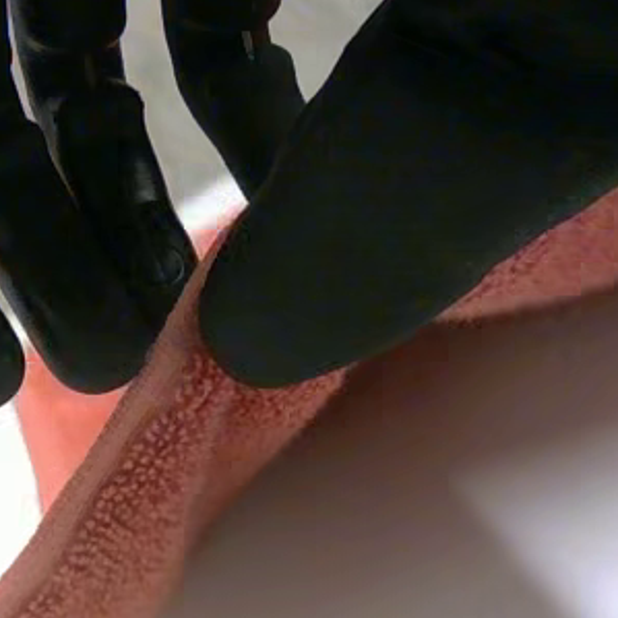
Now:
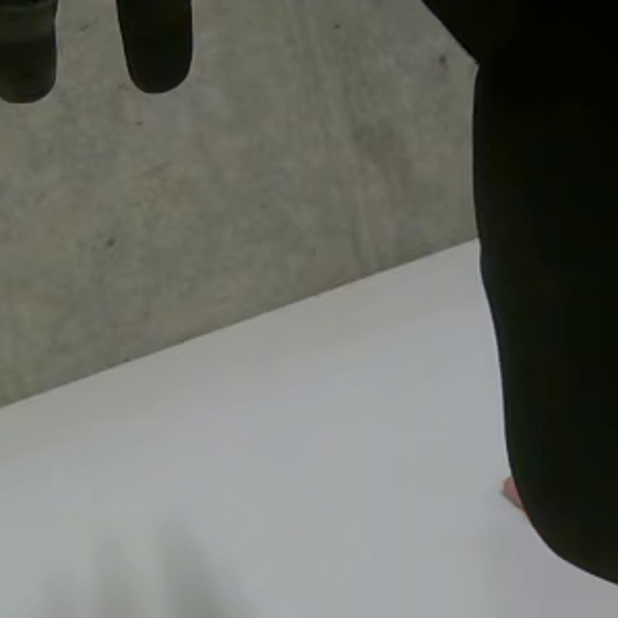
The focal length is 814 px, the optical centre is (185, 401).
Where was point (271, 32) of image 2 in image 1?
out of view
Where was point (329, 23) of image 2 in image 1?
out of view
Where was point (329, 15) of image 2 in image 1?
out of view
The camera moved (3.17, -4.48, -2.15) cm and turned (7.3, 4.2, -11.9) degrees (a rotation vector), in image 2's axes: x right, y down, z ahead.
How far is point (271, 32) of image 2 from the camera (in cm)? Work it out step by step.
Match in image 1: out of view, so can't triangulate
Estimated depth ≈ 63.9 cm
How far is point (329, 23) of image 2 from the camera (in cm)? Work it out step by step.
Match in image 1: out of view, so can't triangulate
Estimated depth ≈ 64.3 cm
